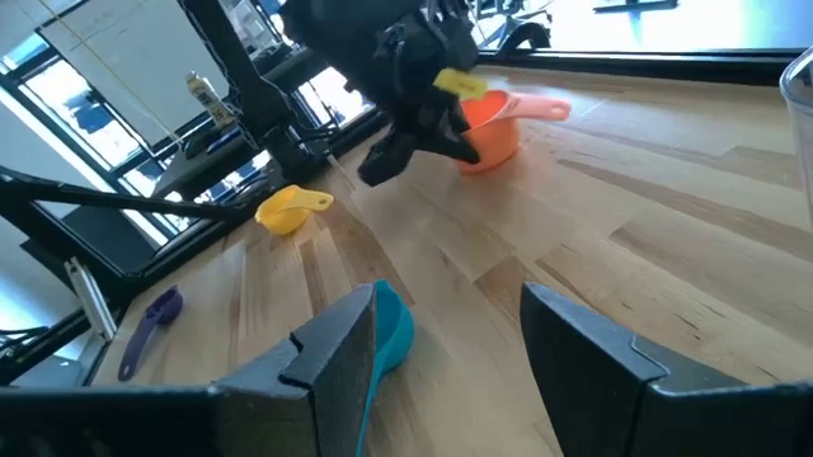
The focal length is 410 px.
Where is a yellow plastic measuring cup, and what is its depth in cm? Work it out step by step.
Location: (283, 211)
Endpoints: (264, 225), (315, 191)
Size in the image = √((315 - 264)² + (225 - 191)²) = 61 px
Real size ≈ 8.6 cm
Depth = focal length × real size / size in the image = 410 × 8.6 / 61 = 57.8 cm
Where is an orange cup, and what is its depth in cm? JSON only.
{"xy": [492, 112], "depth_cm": 43.2}
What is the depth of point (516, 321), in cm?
26.7
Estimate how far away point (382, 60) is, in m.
0.335
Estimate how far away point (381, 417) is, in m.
0.263
